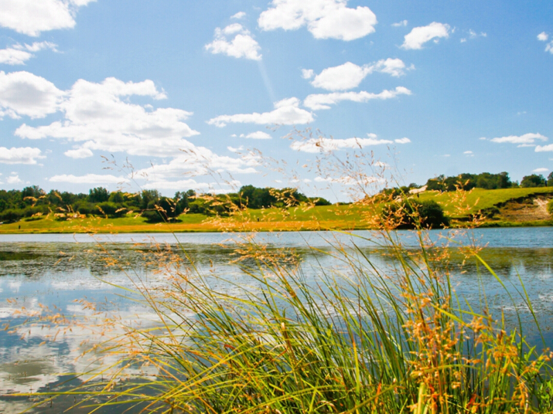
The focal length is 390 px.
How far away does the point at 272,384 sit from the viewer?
2687 millimetres

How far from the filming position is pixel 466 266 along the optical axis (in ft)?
57.2

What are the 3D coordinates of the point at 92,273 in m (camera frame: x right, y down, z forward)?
(-7.84, 2.82, 16.65)

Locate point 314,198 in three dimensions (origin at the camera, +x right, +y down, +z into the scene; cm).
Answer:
(39, -8, 392)

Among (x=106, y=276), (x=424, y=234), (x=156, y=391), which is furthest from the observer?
(x=106, y=276)

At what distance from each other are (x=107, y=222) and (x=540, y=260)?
2106 cm

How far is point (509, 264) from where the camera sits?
16.8 metres

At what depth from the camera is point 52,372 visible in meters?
5.81

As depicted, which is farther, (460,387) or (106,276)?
(106,276)

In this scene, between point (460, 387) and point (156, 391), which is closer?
point (460, 387)

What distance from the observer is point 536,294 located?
10489 millimetres

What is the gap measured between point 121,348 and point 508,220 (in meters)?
84.7

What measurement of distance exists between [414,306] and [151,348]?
2.41m

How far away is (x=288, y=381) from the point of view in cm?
290

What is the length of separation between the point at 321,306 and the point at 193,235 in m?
52.5

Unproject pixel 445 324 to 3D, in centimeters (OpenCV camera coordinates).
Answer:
(108, 75, 243)

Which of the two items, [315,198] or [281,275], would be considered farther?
[315,198]

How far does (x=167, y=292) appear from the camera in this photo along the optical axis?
3620 millimetres

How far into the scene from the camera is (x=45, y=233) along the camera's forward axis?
80957 mm

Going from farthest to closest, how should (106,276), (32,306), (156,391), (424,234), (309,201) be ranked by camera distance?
(106,276)
(32,306)
(156,391)
(309,201)
(424,234)

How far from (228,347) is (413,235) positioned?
208 cm

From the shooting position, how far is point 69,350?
22.6ft

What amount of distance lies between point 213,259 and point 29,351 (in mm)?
13650
